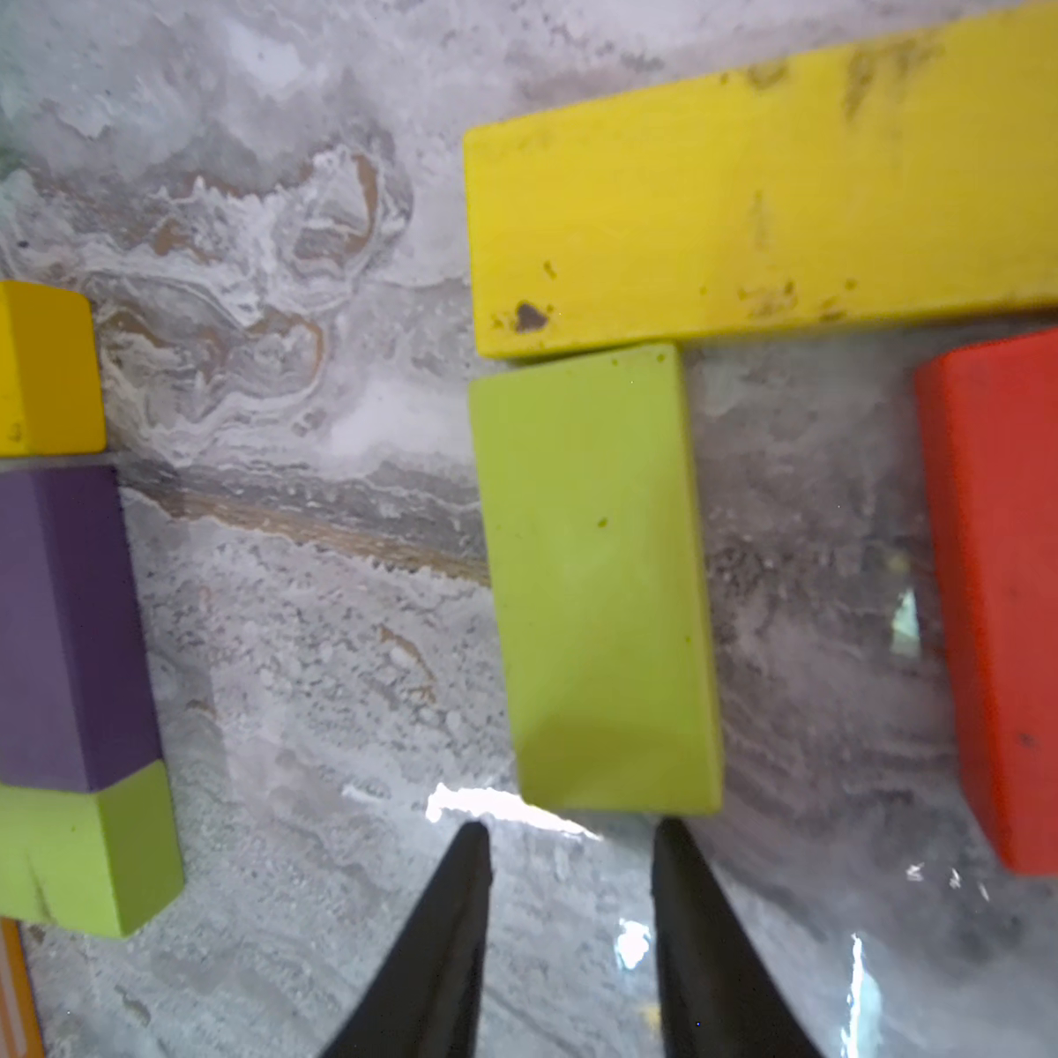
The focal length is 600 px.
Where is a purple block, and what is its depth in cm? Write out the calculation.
Pixel: (38, 545)
Endpoints: (24, 471), (79, 790)
Size in the image = √((79 − 24)² + (790 − 471)²) = 324 px
Physical size ≈ 5.9 cm
Distance = focal length × physical size ÷ size in the image = 600 × 5.9 ÷ 324 = 10.9 cm
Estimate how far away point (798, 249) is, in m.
0.070
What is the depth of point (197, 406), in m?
0.116
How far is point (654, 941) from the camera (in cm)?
10.3
